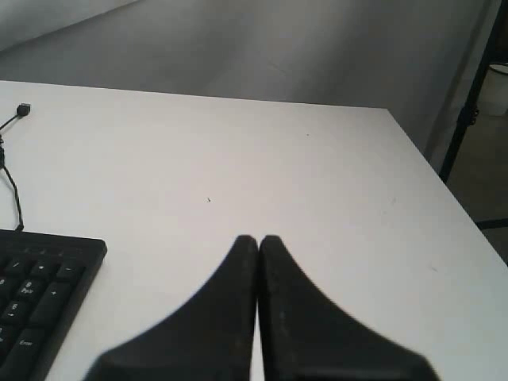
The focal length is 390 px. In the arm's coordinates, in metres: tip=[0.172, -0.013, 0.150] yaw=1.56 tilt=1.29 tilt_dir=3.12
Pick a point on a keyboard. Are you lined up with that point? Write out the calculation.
Keyboard: at (40, 298)
Going straight down, the gripper lands: below the image
Error right in the image ≈ -0.142 m
Error up in the image ≈ 0.099 m
Image right, in the arm's axes = (cos(yaw), sin(yaw)) = (cos(1.56), sin(1.56)) = (0.011, 1.000)
Image up, in the arm's axes = (-sin(yaw), cos(yaw)) = (-1.000, 0.011)
Move = error right * image right + error up * image up = -0.142 * (0.011, 1.000) + 0.099 * (-1.000, 0.011) = (-0.101, -0.141) m
Goal = tip + move = (0.172, -0.013) + (-0.101, -0.141) = (0.071, -0.154) m
Length of the move = sqrt((-0.101)^2 + (-0.141)^2) = 0.173 m
Lined up (within 0.02 m)? 0.173 >= 0.02, so no
